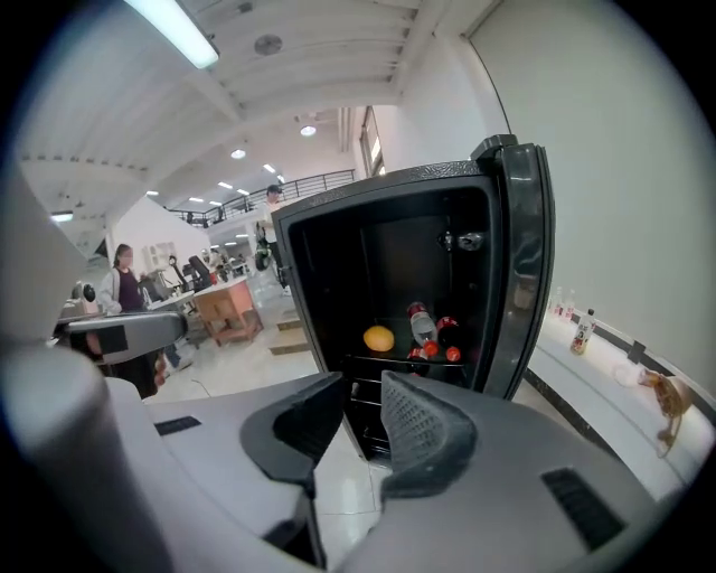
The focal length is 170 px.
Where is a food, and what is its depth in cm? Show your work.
Location: (378, 339)
Edges: (364, 338), (394, 338)
Size in the image = 394 − 364 = 30 px
Actual size ≈ 8.0 cm
Depth = focal length × actual size ÷ size in the image = 170 × 8.0 ÷ 30 = 45.3 cm
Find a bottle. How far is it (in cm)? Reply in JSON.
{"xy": [421, 322], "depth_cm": 45.8}
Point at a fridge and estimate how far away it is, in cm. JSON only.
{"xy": [455, 235], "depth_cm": 24.0}
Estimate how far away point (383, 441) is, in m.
0.546
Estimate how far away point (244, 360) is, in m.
1.707
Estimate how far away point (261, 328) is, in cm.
237.1
